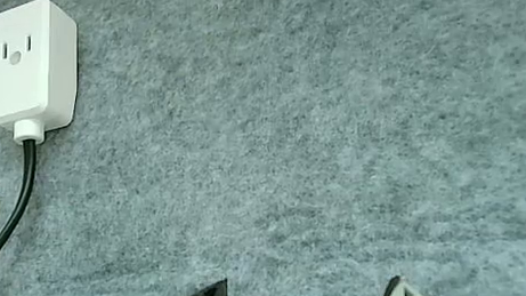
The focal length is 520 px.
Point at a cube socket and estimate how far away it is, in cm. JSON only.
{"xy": [31, 65], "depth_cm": 19.7}
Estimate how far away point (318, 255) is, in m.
0.155
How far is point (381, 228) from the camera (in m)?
0.152
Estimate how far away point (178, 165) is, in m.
0.182
